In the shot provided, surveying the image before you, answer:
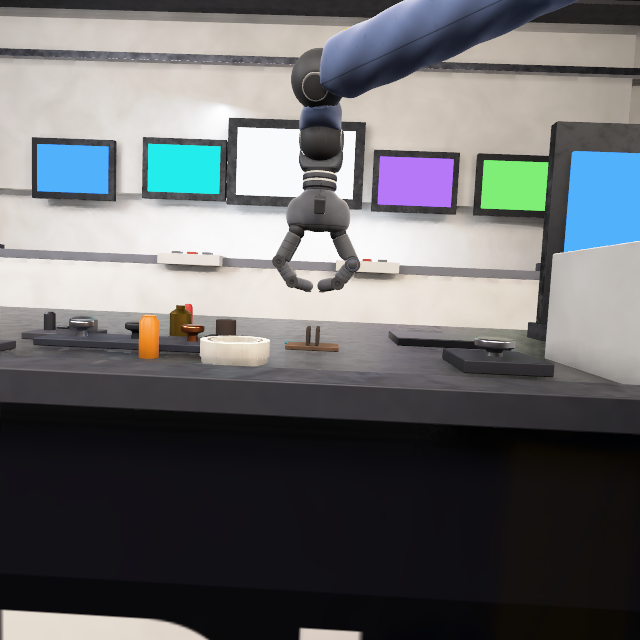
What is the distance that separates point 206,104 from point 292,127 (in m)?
0.670

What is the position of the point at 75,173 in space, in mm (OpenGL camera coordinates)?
(-1810, 1085, -3353)

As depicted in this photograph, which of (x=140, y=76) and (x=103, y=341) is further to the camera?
(x=140, y=76)

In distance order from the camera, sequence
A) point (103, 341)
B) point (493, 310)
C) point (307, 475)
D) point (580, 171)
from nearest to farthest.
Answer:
1. point (307, 475)
2. point (103, 341)
3. point (580, 171)
4. point (493, 310)

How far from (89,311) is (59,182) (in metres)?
2.502

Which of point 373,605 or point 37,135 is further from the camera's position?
point 37,135

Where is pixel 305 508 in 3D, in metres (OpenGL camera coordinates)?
(-0.013, -0.170, -0.408)

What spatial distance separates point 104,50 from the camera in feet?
10.959

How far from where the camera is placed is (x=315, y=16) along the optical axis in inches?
133.60

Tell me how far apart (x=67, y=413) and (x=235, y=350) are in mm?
212

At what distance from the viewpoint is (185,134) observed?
3368 millimetres

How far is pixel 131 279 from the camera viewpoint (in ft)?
8.612

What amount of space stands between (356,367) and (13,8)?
4.432 metres

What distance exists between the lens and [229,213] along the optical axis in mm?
3515

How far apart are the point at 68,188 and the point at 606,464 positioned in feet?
12.490

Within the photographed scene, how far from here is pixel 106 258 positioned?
261.0 centimetres

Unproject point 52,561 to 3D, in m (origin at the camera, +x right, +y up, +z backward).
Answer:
(-0.247, -0.223, -0.418)

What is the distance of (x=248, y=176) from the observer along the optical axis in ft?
10.894

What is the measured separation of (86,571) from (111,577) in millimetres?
24

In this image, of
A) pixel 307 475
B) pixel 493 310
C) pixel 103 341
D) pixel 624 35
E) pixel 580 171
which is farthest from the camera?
pixel 624 35

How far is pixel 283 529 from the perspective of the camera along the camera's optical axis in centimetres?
41.0

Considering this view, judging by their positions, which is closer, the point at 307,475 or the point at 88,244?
the point at 307,475

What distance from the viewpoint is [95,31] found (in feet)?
10.933
